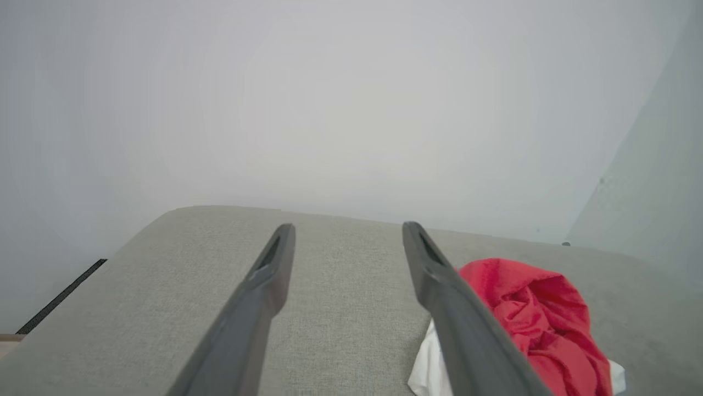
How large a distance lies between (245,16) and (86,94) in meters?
0.381

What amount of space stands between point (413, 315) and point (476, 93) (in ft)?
1.655

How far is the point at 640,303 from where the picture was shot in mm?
401

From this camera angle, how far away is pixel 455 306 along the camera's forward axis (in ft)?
0.213

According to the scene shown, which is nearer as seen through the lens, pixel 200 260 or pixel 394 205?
pixel 200 260

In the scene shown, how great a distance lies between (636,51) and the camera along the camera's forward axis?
58.4cm

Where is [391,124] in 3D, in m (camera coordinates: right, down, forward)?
(0.093, -0.147, 0.610)

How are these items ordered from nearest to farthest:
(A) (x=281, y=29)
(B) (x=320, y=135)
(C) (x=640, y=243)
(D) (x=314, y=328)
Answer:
(D) (x=314, y=328)
(A) (x=281, y=29)
(B) (x=320, y=135)
(C) (x=640, y=243)

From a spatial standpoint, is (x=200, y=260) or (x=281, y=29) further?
(x=281, y=29)

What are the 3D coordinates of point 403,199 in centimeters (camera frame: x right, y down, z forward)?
(13.7, 2.5, 69.2)

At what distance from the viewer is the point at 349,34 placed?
0.530m

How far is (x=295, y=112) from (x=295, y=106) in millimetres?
12

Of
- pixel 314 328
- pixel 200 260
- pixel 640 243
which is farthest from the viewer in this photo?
pixel 640 243

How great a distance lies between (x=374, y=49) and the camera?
54.4 centimetres

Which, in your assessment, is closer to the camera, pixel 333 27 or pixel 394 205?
pixel 333 27

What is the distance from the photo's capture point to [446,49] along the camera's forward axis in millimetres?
555

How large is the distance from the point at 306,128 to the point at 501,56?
17.76 inches

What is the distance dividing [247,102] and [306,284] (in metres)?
0.411

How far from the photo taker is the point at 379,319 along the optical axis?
311 millimetres

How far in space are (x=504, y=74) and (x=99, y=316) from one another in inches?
31.11

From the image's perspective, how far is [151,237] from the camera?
412 mm

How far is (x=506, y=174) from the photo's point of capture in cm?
68.7

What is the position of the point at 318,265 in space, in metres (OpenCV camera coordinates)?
(-0.045, 0.108, 0.382)
